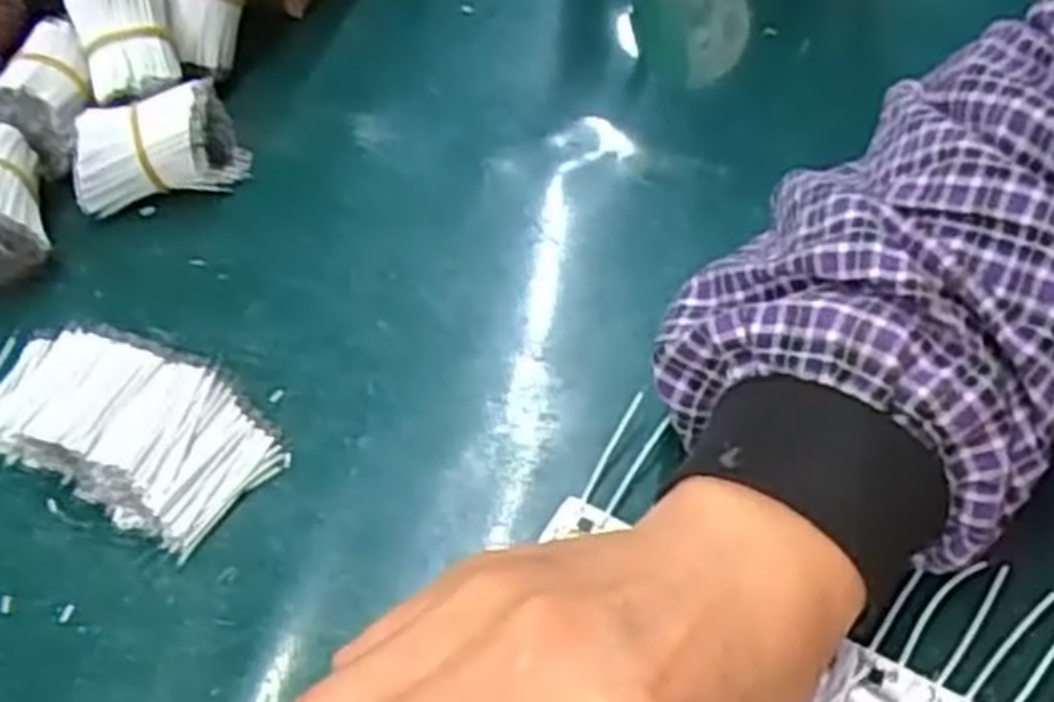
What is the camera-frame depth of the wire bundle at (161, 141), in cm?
37.9
